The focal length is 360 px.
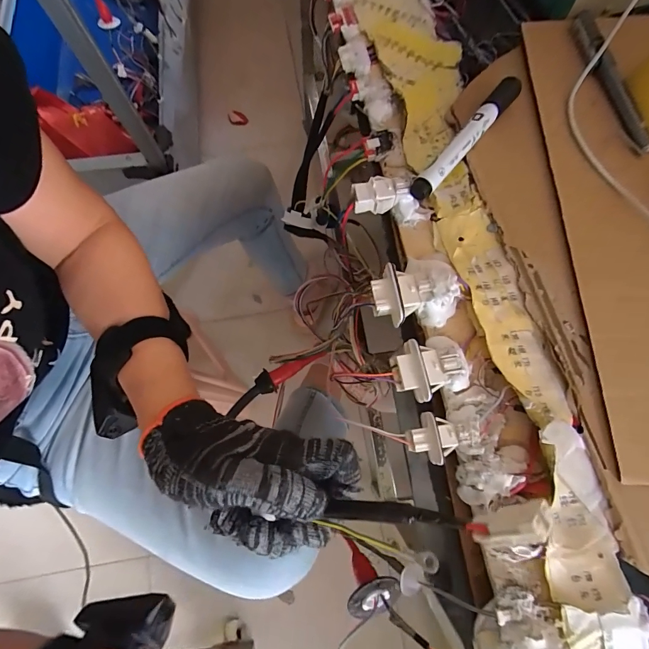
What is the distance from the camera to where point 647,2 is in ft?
1.11

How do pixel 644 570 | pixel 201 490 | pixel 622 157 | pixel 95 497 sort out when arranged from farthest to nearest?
1. pixel 95 497
2. pixel 622 157
3. pixel 644 570
4. pixel 201 490

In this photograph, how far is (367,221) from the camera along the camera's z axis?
51.9 cm

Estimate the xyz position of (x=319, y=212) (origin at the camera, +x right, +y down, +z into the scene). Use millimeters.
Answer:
(-6, -146, 461)

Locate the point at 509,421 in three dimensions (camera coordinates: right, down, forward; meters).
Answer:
(0.124, 0.065, 0.239)

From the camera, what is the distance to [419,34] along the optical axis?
1.054ft

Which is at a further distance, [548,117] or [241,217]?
[241,217]

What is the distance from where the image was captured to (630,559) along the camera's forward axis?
8.45 inches

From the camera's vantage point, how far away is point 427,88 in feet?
1.01

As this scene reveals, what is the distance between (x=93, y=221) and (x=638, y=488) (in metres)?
0.43

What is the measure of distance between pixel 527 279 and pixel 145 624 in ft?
1.21

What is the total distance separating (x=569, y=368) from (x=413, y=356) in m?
0.11

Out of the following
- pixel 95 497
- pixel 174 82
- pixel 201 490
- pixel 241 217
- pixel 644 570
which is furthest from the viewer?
pixel 174 82

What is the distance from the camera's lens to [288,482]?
197 millimetres

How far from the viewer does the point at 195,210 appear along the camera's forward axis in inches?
24.04

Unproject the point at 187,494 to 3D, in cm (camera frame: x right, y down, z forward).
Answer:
(-7.5, 9.4, 19.5)

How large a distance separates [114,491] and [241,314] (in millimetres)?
729

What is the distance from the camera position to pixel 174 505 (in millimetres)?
380

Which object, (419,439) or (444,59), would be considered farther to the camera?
(444,59)

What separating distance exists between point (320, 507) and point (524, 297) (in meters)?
0.20

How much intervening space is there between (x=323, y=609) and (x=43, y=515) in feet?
2.45

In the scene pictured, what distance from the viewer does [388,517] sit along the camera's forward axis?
0.630 ft

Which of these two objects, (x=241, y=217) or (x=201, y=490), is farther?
(x=241, y=217)
